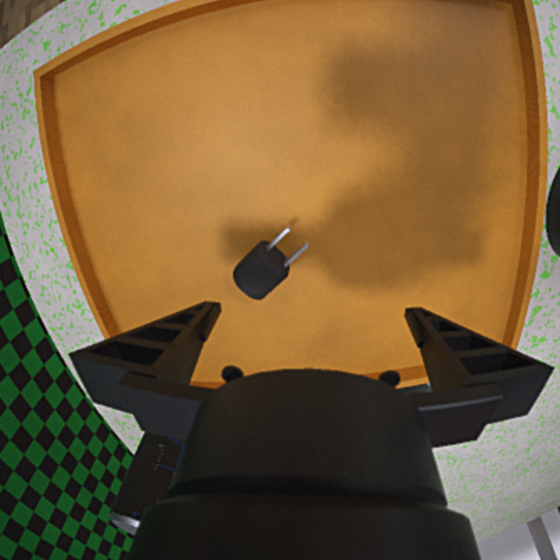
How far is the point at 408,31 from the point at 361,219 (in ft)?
0.35

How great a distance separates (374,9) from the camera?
10.6 centimetres

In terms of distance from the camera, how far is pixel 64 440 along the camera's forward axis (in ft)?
1.48

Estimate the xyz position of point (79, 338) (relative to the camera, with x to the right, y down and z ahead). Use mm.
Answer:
(-184, 59, 240)

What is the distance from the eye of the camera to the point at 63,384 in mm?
488

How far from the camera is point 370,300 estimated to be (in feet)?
0.60

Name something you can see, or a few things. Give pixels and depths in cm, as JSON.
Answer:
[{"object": "tray", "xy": [315, 144], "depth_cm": 14.5}, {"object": "charger", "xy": [264, 268], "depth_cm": 15.2}]

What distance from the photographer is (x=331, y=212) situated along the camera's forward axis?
161 mm

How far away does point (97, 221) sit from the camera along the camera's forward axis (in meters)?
0.18

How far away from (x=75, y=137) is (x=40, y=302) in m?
0.16

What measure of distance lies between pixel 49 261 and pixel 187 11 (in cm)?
21.0

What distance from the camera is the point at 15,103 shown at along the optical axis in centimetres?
14.7

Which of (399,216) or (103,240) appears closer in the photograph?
(399,216)

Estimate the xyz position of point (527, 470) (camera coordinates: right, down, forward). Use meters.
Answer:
(0.383, 0.335, 0.320)

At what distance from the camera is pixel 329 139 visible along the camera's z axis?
142 millimetres

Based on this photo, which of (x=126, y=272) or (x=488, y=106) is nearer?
(x=488, y=106)

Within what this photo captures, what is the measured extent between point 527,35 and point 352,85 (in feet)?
0.36
